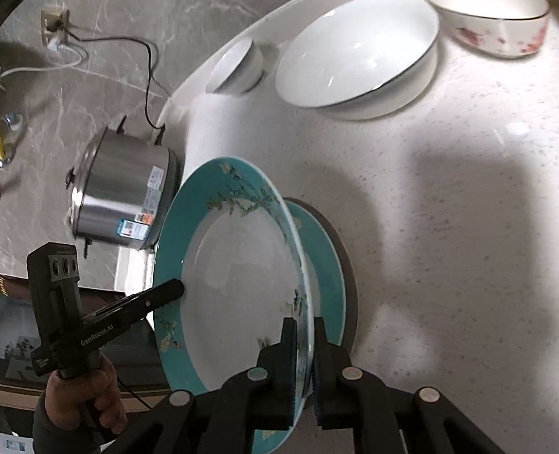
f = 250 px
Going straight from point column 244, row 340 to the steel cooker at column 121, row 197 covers 381 millimeters.
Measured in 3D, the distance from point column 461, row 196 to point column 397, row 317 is 102 millimeters.
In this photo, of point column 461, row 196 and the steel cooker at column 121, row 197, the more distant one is the steel cooker at column 121, row 197.
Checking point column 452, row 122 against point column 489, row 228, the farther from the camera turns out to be point column 452, row 122.
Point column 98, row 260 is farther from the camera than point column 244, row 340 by 403 millimeters.
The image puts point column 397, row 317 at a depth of 156 millimeters.
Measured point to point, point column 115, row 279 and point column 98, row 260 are 79 millimeters apart.
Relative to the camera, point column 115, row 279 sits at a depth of 623 millimeters.
